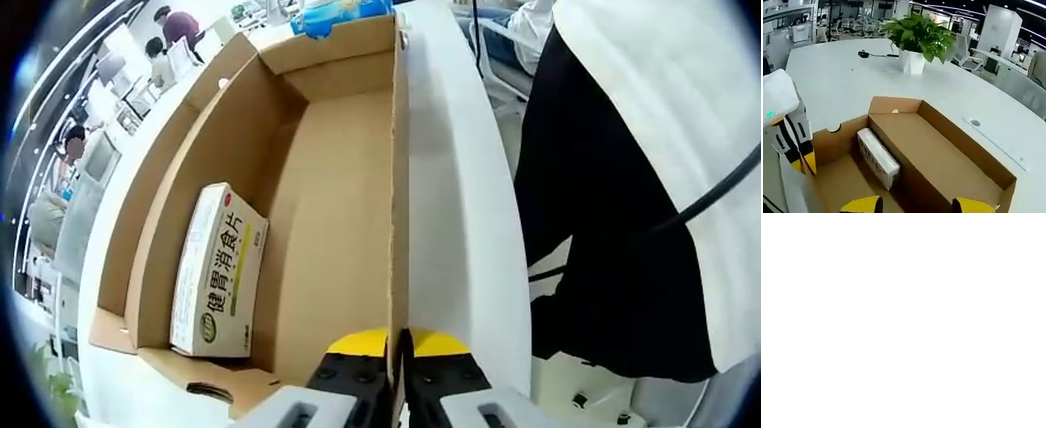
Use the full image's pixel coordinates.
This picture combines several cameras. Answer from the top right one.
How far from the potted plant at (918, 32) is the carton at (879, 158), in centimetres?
Estimated: 62.5 centimetres.
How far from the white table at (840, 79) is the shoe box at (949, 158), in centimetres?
Estimated: 59.4 centimetres.
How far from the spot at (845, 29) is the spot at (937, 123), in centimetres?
Estimated: 621.5 centimetres.
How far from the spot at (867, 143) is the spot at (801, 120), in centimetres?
Estimated: 13.1 centimetres.
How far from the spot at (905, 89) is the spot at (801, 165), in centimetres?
Estimated: 51.2 centimetres.
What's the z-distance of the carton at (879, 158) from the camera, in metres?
Around 0.264 metres.
